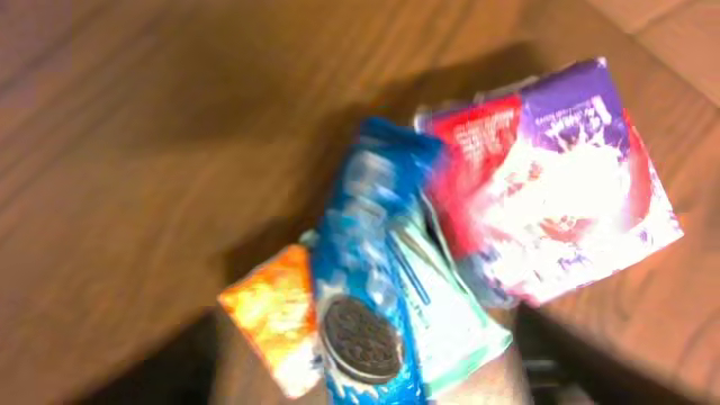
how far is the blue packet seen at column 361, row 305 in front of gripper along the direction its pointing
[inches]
3.0 in
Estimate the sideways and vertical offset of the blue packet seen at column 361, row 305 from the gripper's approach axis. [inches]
right 0.1 in; down 2.2 in
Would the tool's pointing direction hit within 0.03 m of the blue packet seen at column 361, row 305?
no
